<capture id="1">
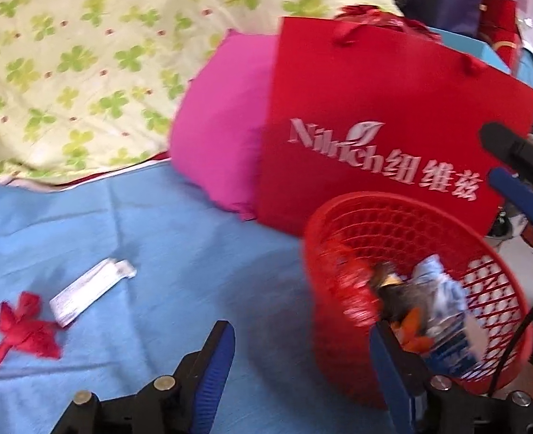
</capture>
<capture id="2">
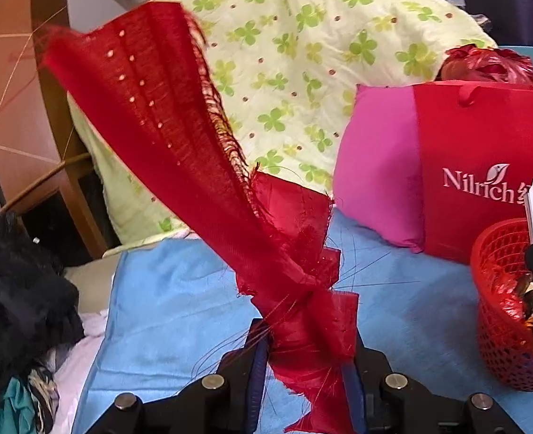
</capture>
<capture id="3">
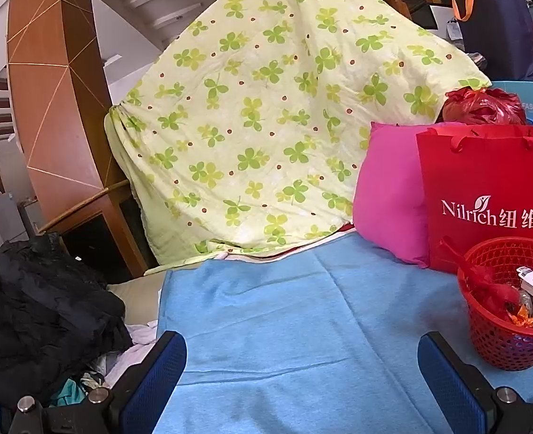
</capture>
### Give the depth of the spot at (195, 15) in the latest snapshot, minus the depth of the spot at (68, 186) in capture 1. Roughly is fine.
108 inches.

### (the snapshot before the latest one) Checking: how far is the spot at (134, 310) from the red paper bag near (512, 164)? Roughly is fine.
33 inches.

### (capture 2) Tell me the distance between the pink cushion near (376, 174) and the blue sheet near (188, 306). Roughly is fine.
20 inches.

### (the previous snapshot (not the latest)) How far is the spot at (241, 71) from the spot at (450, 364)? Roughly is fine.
43 inches.

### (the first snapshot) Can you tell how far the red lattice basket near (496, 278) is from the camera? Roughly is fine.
10 inches.

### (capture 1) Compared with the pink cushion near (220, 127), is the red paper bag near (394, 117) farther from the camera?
No.

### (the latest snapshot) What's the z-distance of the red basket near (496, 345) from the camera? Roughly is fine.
11 inches.

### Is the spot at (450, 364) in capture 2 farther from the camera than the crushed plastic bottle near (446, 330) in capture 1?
Yes.

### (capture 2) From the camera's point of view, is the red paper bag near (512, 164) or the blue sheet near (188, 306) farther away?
The blue sheet.

